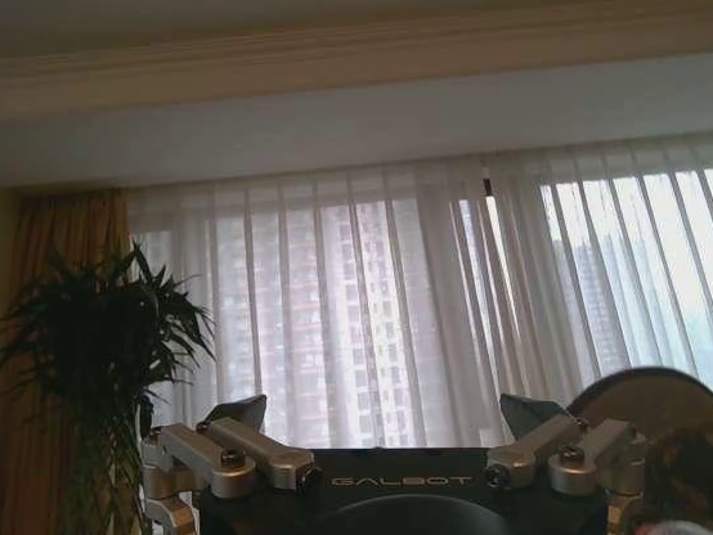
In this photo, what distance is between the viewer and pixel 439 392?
2478mm

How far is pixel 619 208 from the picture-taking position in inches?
110.23

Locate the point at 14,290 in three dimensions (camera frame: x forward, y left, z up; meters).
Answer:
(2.397, 1.624, -0.107)

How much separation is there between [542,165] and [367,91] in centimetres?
134.9

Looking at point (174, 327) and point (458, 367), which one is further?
point (458, 367)

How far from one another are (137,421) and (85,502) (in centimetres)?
31.7

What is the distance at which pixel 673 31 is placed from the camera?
199.8 centimetres

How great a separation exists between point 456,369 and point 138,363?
4.842 ft

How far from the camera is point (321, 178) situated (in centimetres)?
281.6

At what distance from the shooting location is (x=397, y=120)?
2246mm

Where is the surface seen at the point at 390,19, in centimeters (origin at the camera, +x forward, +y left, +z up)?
(197.3, -13.1, 94.9)

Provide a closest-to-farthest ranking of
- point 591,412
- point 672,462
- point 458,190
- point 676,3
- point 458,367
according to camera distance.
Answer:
point 672,462 → point 591,412 → point 676,3 → point 458,367 → point 458,190

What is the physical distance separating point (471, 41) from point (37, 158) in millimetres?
1889

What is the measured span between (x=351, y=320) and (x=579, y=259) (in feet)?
4.168

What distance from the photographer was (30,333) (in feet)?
5.599

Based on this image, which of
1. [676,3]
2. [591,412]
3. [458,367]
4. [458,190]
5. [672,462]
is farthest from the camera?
[458,190]

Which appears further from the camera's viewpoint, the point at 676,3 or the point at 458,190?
the point at 458,190

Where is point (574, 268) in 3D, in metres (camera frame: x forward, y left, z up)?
(2.701, -1.165, -0.003)

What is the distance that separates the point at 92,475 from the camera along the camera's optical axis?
168.8 cm

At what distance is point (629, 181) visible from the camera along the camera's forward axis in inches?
112.09

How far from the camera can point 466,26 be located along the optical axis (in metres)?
1.984

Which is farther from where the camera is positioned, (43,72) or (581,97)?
(581,97)

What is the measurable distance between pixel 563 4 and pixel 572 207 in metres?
1.139
